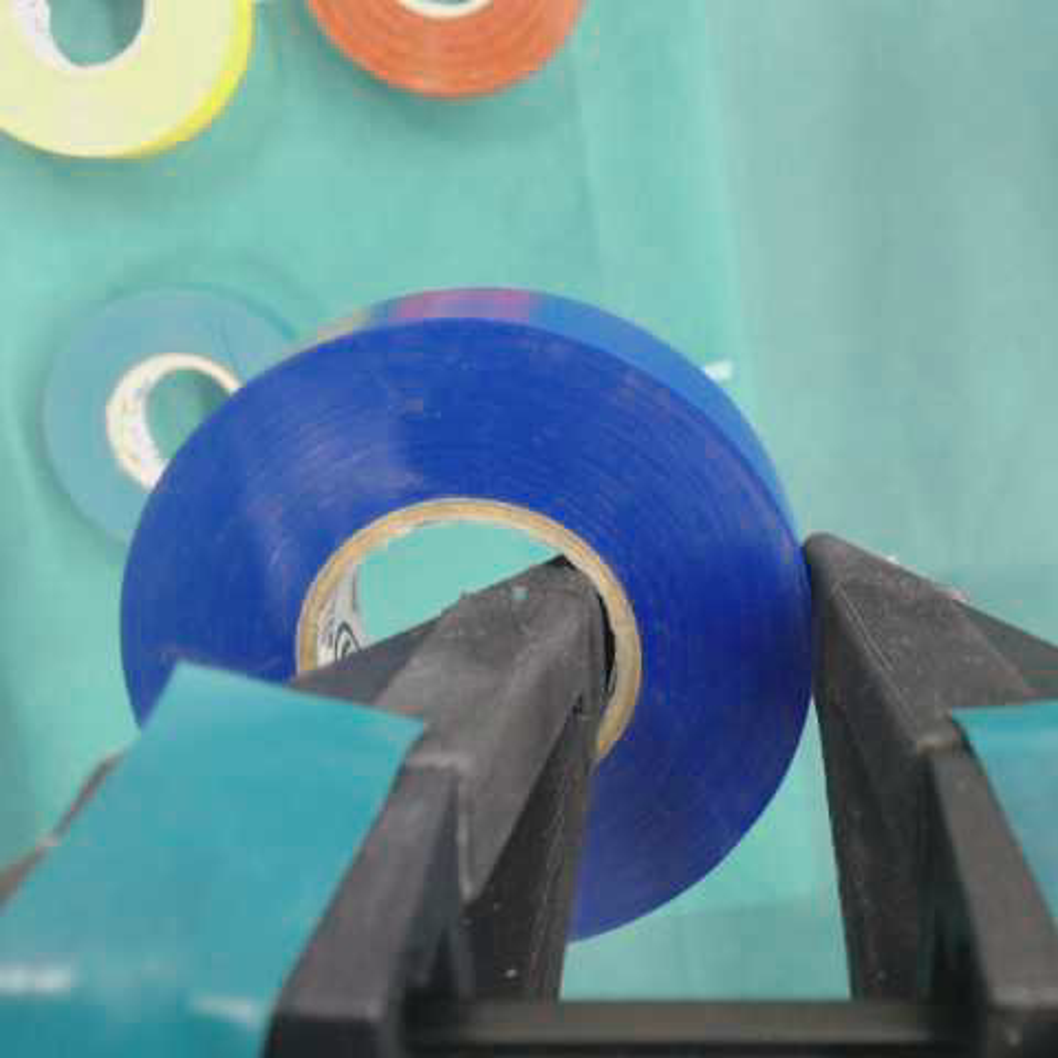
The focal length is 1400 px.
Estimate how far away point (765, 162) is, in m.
0.393
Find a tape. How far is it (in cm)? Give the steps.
Pixel: (444, 49)
Edges: (340, 48), (556, 48)
Size in the image = 556 − 340 = 216 px
Physical size ≈ 5.6 cm
Depth = focal length × physical size ÷ size in the image = 1400 × 5.6 ÷ 216 = 36.3 cm
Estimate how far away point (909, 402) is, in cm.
40.8
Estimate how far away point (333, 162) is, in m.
0.383
